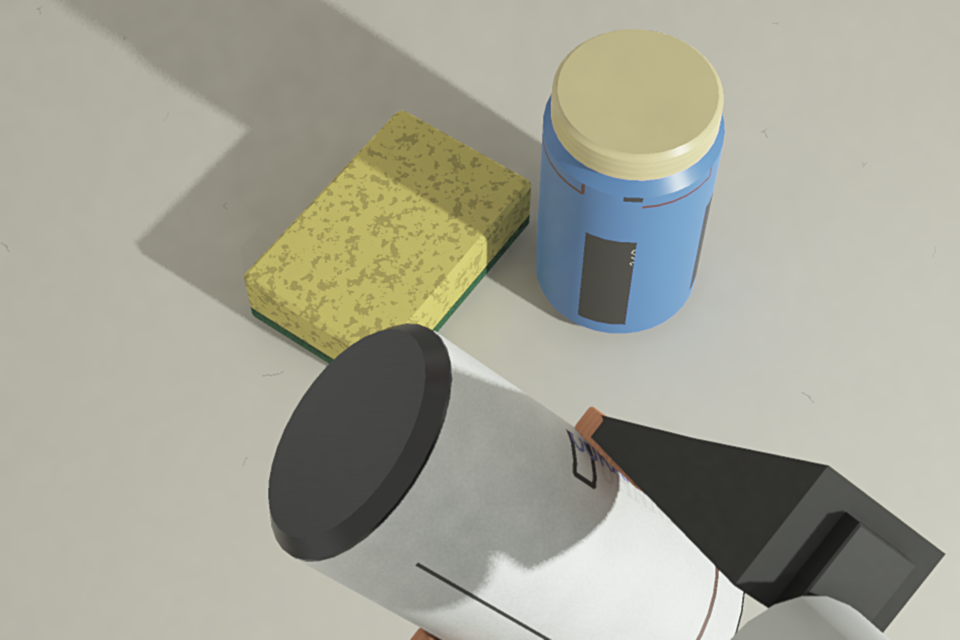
Input: Find the distance between the can located at (478, 507) and the sponge located at (389, 240). Tell me briefly.
Output: Estimated: 30.2 cm.
Input: How far does the camera sit from the jar located at (627, 179)? Answer in a sentence.
Output: It's about 59.3 cm away.
Input: Which is closest to the camera between point (716, 558) and the sponge located at (389, 240)? Answer in a sentence.
Output: Pretty sure it's point (716, 558).
